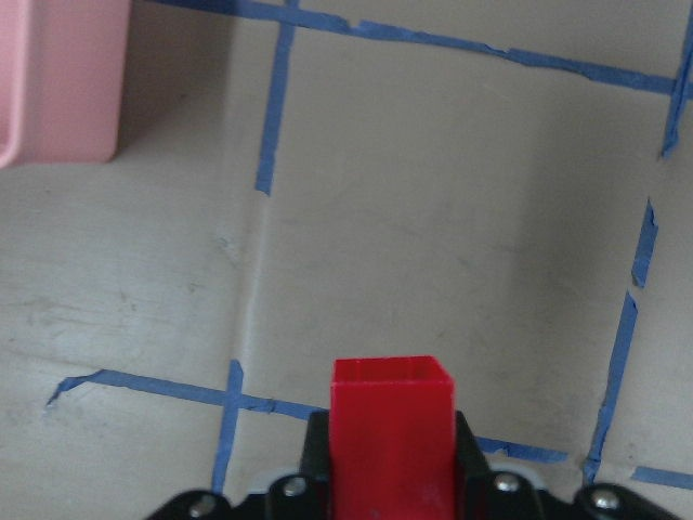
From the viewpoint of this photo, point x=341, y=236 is 33.7 centimetres away.
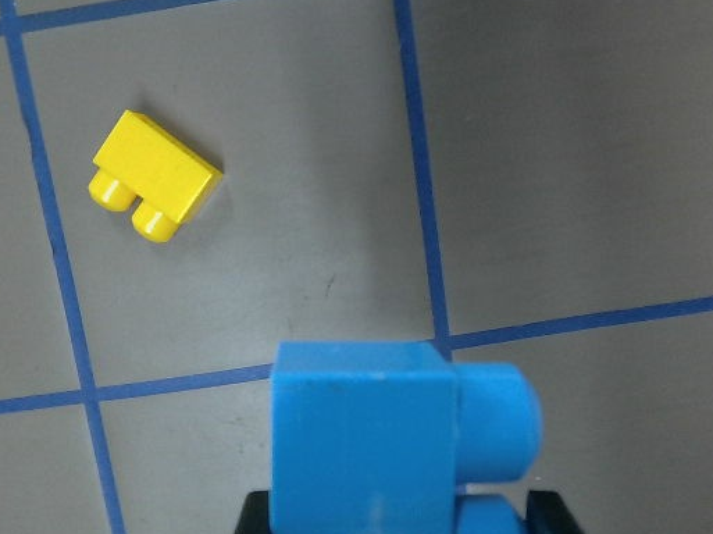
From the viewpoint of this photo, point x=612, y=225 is 42.5 centimetres away.
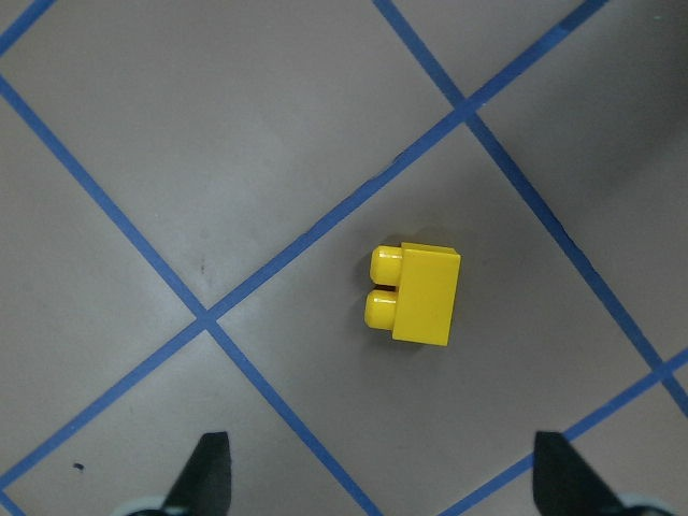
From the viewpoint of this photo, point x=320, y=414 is 38.5 centimetres away.
